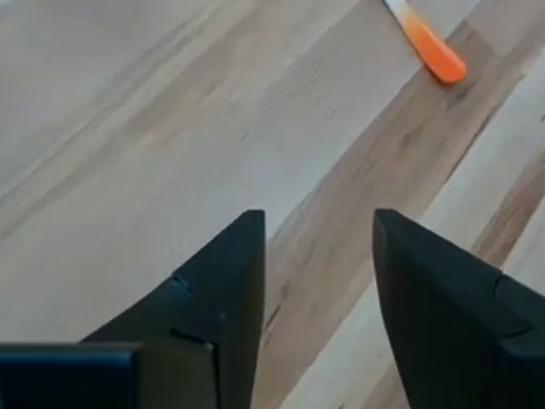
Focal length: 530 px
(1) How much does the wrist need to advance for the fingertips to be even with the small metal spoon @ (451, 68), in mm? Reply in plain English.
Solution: To be level with the small metal spoon @ (451, 68), the gripper must still advance 158 mm.
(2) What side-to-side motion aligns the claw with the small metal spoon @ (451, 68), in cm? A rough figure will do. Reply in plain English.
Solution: The lateral move that lines the hand up with the small metal spoon @ (451, 68) is 8 cm right.
